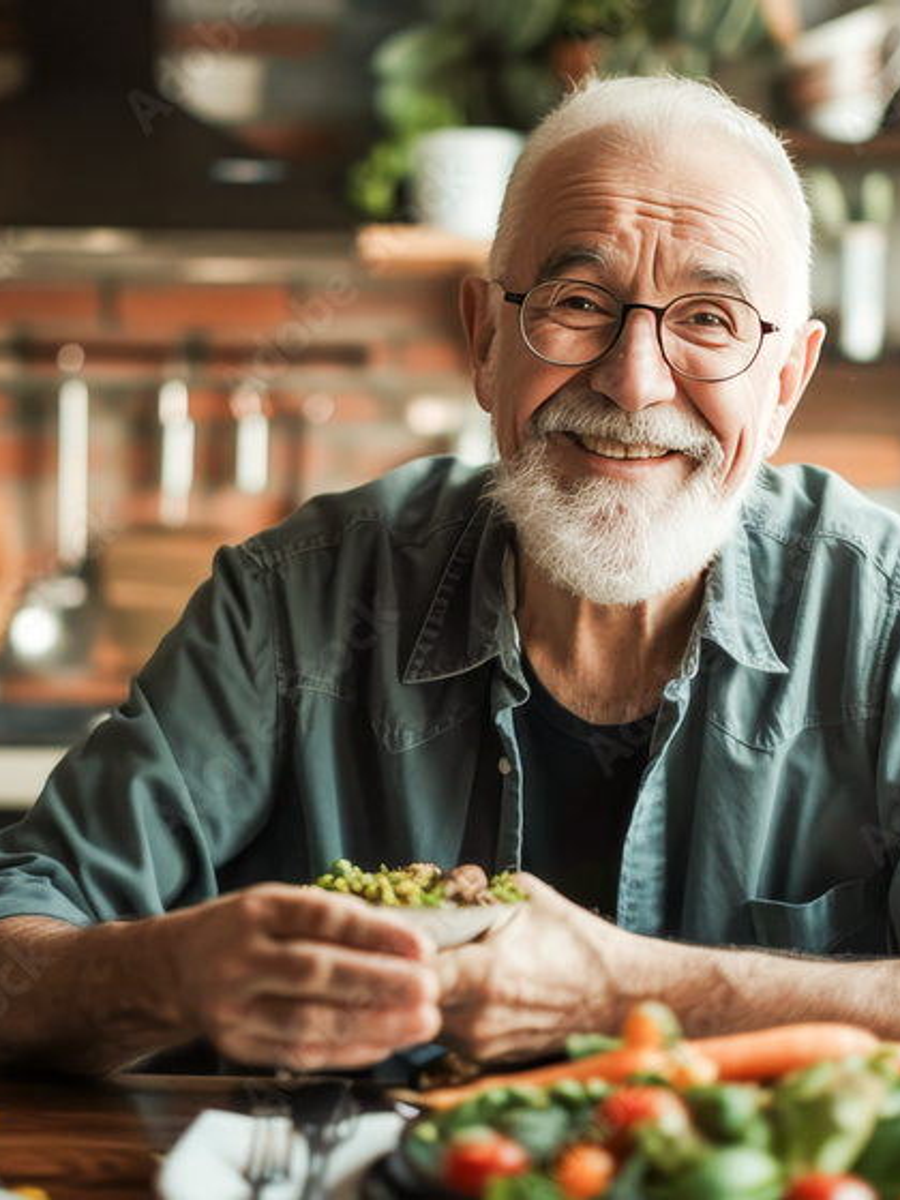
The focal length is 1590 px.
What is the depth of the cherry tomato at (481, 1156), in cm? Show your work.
Edges: (442, 1161), (530, 1161)
Actual span: about 3.8 cm
Span in the image = 530 - 442 = 88 px
Depth = focal length * actual span / span in the image = 1590 * 3.8 / 88 = 68.7 cm
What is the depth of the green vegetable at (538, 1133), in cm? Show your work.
Edges: (496, 1122), (571, 1122)
Actual span: about 3.5 cm
Span in the image = 571 - 496 = 75 px
Depth = focal length * actual span / span in the image = 1590 * 3.5 / 75 = 74.2 cm
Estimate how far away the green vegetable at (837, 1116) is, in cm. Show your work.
Edges: (772, 1102), (883, 1102)
Actual span: about 4.9 cm
Span in the image = 883 - 772 = 111 px
Depth = focal length * actual span / span in the image = 1590 * 4.9 / 111 = 70.2 cm
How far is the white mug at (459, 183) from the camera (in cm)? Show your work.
Edges: (410, 152), (519, 152)
Actual span: about 17.6 cm
Span in the image = 519 - 410 = 109 px
Depth = focal length * actual span / span in the image = 1590 * 17.6 / 109 = 256.7 cm
